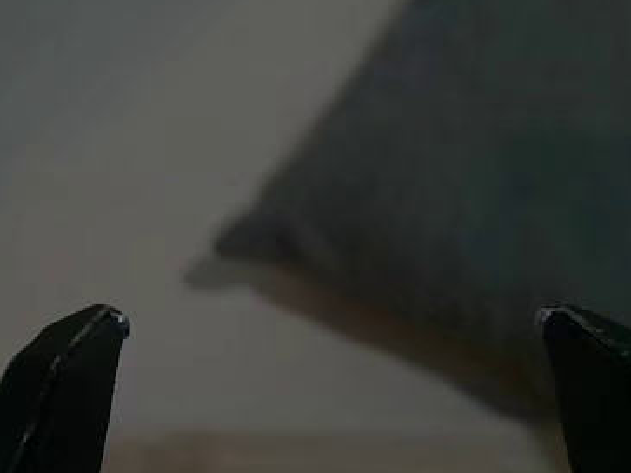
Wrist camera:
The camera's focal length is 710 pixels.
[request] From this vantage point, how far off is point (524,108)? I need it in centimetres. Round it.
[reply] Maybe 29 cm.
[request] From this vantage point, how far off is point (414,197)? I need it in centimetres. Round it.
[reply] Maybe 28 cm.
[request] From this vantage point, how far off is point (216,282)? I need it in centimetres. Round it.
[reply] Maybe 36 cm.
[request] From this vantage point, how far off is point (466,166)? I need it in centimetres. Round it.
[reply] Maybe 28 cm.
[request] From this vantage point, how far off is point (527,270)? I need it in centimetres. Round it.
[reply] Maybe 27 cm.
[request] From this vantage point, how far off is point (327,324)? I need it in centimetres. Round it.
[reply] Maybe 35 cm.
